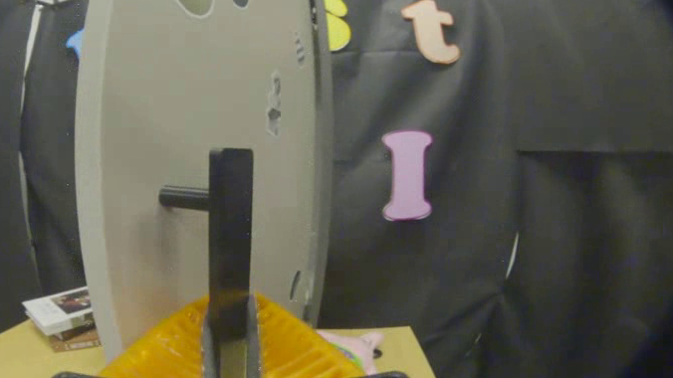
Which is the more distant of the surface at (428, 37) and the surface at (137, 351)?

The surface at (428, 37).

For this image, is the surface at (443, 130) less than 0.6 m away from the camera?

No.

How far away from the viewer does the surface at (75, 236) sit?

~0.878 m.

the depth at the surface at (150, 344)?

~0.088 m.

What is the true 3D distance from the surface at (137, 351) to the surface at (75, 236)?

~1.172 m.

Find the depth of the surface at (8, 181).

~0.735 m.

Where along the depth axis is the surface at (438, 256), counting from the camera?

~1.071 m.

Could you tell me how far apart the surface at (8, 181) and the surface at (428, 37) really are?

~1.627 m.

